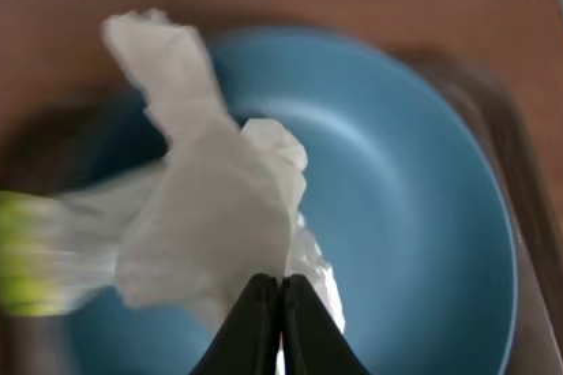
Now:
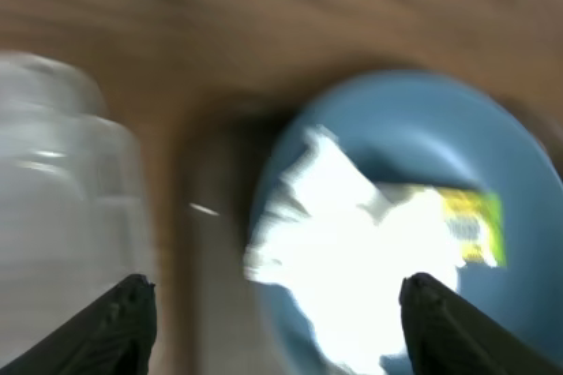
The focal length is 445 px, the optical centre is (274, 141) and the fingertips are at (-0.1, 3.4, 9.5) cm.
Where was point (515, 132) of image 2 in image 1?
[410, 85]
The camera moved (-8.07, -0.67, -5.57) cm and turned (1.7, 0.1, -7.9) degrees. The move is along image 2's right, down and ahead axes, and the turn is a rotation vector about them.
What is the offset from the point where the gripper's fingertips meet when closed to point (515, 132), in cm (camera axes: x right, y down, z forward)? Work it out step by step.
Same point in image 1: (410, 85)
Lens distortion: small
Without the rotation = (410, 85) rotated by (-1.7, -0.1, 7.9) degrees = (414, 117)
Parallax in x = 414 - 515 = -101 px
Pixels from centre = 414 - 274 = 140 px
Depth = (focal length * move right - pixels from centre * move ahead) / parallax = (445 * (-8.07) - 140 * (-5.57)) / (-101) = (-3591.15 - (-779.8)) / (-101) = -2811.35 / (-101) = 27.8 cm
Right of the camera ~ 15.2 cm
Down from the camera ~ -0.5 cm
From the fingertips = (right, down, depth) - fingertips = (15.2, -0.5, 27.8) - (-0.1, 3.4, 9.5) = (15.3, -3.9, 18.3) cm
Between the fingers? no
